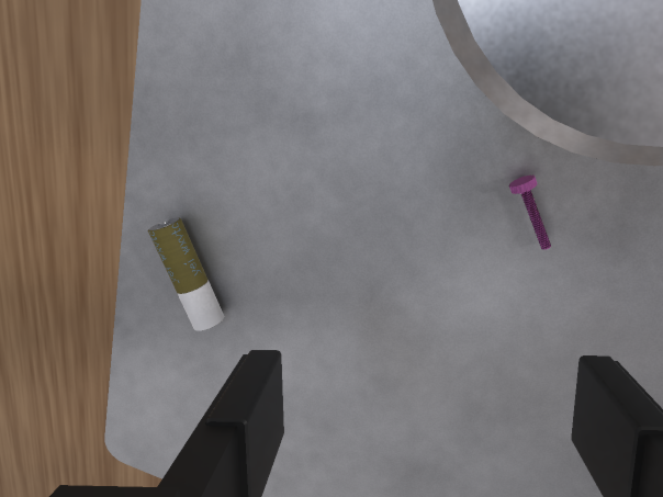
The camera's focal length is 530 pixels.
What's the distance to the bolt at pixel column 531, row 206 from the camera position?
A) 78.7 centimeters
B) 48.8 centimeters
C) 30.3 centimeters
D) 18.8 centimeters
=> D
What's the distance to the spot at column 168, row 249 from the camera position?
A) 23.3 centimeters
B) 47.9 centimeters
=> A
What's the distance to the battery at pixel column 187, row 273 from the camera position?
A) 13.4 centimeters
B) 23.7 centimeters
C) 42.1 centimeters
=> B
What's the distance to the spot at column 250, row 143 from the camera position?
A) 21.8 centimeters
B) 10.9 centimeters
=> A
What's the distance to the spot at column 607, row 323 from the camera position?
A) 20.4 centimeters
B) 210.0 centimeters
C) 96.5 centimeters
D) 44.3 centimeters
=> A
